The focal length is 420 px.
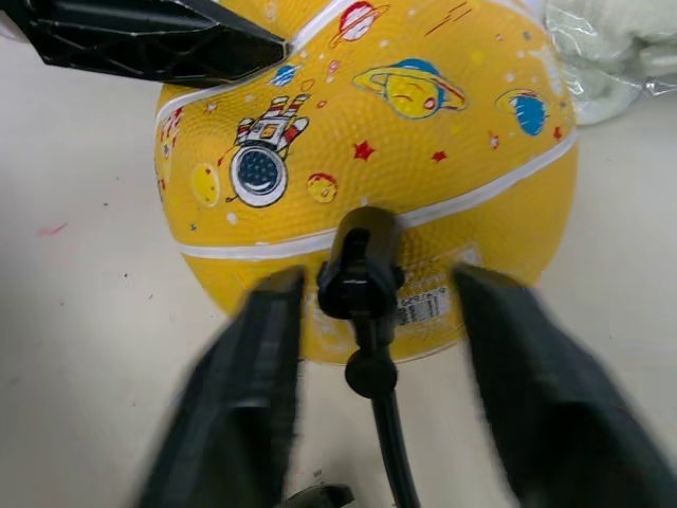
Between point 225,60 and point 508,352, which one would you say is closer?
point 508,352

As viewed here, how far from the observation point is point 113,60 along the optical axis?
0.409ft

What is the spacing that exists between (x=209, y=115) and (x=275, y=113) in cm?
2.5

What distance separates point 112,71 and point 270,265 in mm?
79

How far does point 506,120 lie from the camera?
0.12 m

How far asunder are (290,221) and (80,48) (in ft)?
0.27

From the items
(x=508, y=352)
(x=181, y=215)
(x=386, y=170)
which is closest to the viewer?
(x=508, y=352)

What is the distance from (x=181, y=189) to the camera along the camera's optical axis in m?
0.14

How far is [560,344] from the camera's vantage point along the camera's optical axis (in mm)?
66

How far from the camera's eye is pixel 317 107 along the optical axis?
11.8cm

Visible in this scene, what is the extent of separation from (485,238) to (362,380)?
5.4cm

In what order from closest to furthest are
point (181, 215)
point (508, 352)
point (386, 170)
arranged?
1. point (508, 352)
2. point (386, 170)
3. point (181, 215)

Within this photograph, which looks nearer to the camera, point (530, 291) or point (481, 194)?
point (530, 291)

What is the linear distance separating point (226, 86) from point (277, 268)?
0.206 feet

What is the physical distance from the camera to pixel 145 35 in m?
0.12

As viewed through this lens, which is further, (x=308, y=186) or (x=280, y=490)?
(x=308, y=186)

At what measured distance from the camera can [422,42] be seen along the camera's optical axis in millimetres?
116

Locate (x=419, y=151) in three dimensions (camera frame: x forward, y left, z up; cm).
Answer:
(11.2, -2.2, 2.6)

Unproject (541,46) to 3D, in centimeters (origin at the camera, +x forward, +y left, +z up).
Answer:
(12.7, -6.3, 6.3)

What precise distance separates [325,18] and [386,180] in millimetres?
55

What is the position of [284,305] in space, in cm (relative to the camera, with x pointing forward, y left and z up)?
(7.9, 1.0, -1.1)

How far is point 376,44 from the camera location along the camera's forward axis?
117mm

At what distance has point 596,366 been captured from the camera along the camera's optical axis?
0.06m
